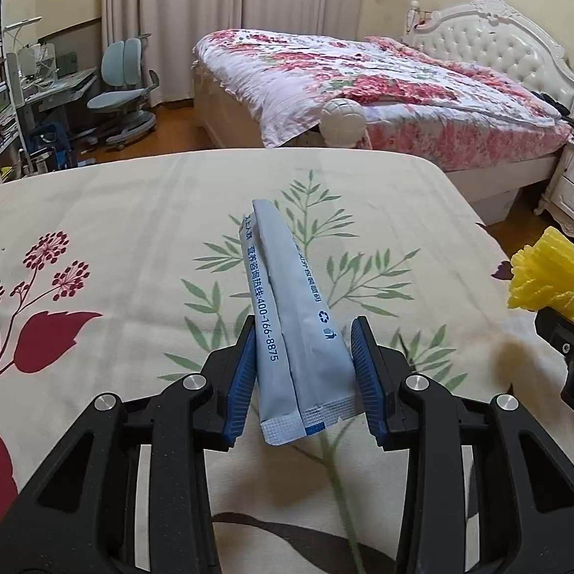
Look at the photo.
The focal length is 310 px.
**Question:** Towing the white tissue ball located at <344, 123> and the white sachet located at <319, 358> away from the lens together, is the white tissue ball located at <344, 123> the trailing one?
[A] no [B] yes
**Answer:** A

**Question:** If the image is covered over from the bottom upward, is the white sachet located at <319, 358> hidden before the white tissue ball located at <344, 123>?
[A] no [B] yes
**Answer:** B

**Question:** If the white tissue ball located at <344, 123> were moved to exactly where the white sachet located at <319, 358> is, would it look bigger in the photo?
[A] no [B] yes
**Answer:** B

